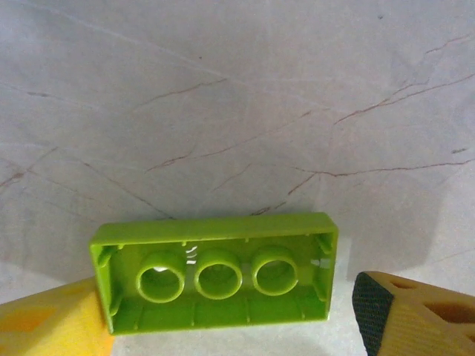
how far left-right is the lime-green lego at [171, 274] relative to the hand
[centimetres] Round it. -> Left 2 cm.
